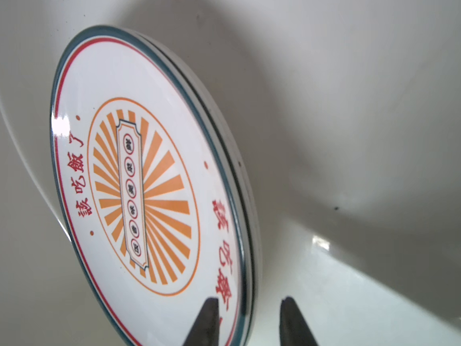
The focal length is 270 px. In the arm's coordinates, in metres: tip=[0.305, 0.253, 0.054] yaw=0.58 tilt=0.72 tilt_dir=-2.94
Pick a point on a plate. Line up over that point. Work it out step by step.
Plate: pixel (156, 212)
Spot straight below the gripper: (267, 289)
Error right in the image ~ -0.075 m
Error up in the image ~ 0.010 m
Image right, in the arm's axes = (cos(yaw), sin(yaw)) = (cos(0.58), sin(0.58)) = (0.836, 0.548)
Image up, in the arm's axes = (-sin(yaw), cos(yaw)) = (-0.548, 0.836)
Move = error right * image right + error up * image up = -0.075 * (0.836, 0.548) + 0.010 * (-0.548, 0.836) = (-0.068, -0.033) m
Target = tip + move = (0.305, 0.253) + (-0.068, -0.033) = (0.237, 0.220) m
Length of the move = sqrt((-0.068)**2 + (-0.033)**2) = 0.076 m
Lined up to begin with (within 0.02 m)? 0.076 >= 0.02, so no
